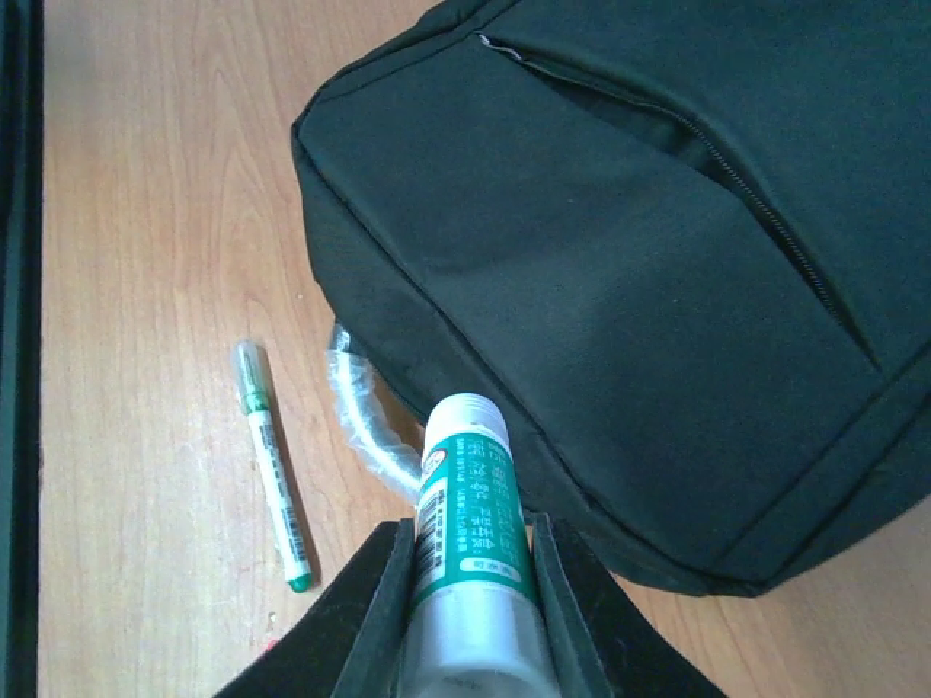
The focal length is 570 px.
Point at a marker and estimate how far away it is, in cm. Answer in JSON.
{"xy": [250, 381], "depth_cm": 30.6}
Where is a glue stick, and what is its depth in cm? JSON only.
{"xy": [476, 643], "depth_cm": 6.9}
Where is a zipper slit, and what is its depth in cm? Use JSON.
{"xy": [790, 246], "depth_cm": 19.9}
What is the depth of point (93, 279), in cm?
34.1
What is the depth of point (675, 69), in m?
0.216
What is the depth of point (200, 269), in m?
0.339
